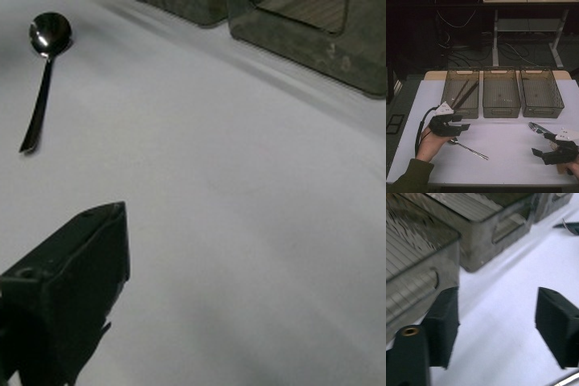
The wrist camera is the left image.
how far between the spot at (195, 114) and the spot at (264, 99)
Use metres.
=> Somewhere around 0.046 metres.
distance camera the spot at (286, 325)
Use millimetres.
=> It's roughly 130 millimetres from the lens.
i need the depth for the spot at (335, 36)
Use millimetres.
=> It's about 200 millimetres away.
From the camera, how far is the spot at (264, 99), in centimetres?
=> About 22.4 centimetres from the camera.
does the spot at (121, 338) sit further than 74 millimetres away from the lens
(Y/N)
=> Y.
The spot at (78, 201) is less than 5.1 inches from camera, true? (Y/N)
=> N.
